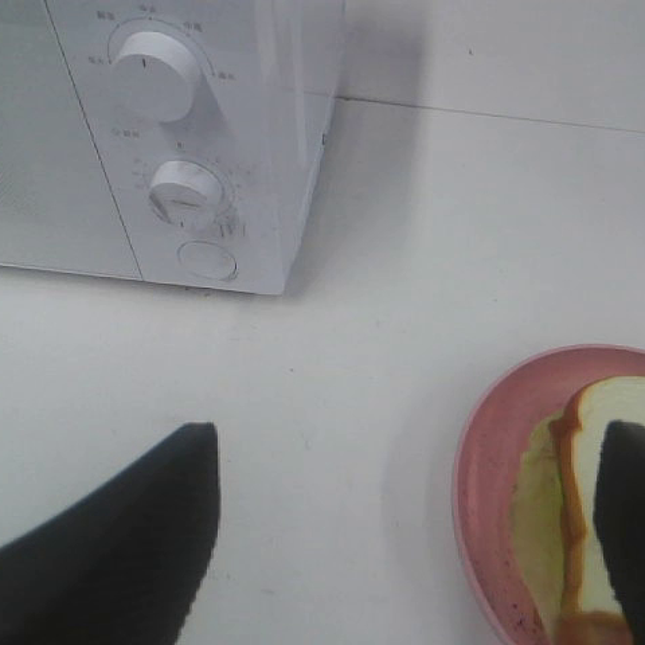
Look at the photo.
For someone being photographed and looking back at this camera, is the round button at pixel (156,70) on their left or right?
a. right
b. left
a. right

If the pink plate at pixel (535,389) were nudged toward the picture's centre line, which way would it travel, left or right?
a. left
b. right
a. left

